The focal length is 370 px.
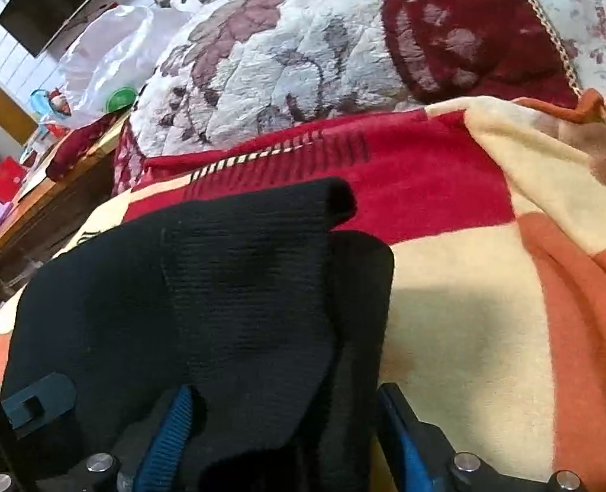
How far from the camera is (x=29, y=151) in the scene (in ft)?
4.86

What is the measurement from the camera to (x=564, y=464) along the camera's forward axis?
0.09 m

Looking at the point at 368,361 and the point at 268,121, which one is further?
the point at 268,121

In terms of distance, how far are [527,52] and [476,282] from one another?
21.8 centimetres

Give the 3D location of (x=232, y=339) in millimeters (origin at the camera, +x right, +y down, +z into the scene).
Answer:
(-20, 27, 102)

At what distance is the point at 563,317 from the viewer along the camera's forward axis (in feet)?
0.38

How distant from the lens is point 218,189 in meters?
0.28

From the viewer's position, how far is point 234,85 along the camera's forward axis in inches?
12.59

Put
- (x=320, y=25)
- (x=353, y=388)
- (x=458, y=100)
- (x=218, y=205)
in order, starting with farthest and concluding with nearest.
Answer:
(x=320, y=25) > (x=458, y=100) > (x=218, y=205) > (x=353, y=388)

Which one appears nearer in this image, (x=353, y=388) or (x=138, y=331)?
(x=353, y=388)

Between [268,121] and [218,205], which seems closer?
[218,205]

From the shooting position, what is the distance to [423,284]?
0.489ft

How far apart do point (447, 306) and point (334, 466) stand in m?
0.09

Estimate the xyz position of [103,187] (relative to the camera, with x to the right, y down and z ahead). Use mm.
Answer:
(-438, -145, 724)

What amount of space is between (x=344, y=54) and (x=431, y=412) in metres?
0.27

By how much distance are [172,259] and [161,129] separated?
0.31 m

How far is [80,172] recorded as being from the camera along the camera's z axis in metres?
0.67

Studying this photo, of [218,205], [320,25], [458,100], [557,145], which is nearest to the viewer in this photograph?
[218,205]

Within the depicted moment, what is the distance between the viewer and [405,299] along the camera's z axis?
15.0 centimetres

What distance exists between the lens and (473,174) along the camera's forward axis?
0.19 m

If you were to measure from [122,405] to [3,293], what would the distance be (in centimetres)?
160.9

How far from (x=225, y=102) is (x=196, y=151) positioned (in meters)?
0.06

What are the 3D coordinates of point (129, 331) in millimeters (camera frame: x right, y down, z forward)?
(-62, 29, 118)
